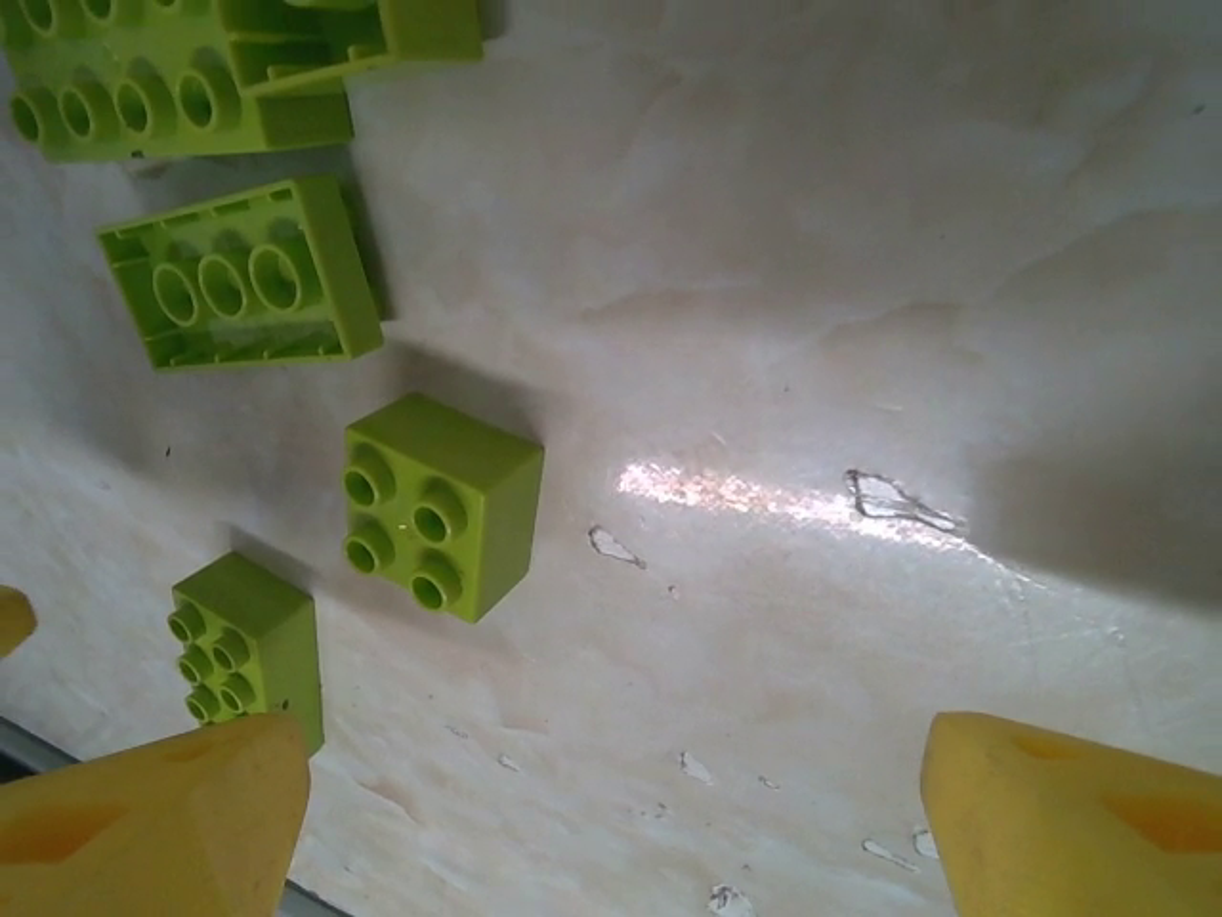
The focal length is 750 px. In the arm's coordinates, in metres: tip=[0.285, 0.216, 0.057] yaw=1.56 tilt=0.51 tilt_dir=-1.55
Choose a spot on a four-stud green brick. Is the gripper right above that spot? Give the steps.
Four-stud green brick: at (440, 507)
Going straight down, the gripper lands at: (747, 562)
Gap right in the picture ≈ -0.046 m
Gap up in the picture ≈ 0.011 m
Picture right, in the arm's axes = (cos(yaw), sin(yaw)) = (cos(1.56), sin(1.56)) = (0.011, 1.000)
Picture up, in the arm's axes = (-sin(yaw), cos(yaw)) = (-1.000, 0.011)
Move = gap right × picture right + gap up × picture up = -0.046 × (0.011, 1.000) + 0.011 × (-1.000, 0.011) = (-0.012, -0.046) m
Goal = tip + move = (0.285, 0.216) + (-0.012, -0.046) = (0.273, 0.170) m
Length of the move = √((-0.012)² + (-0.046)²) = 0.048 m
Lined up (within 0.02 m)? 0.048 ≥ 0.02, so no
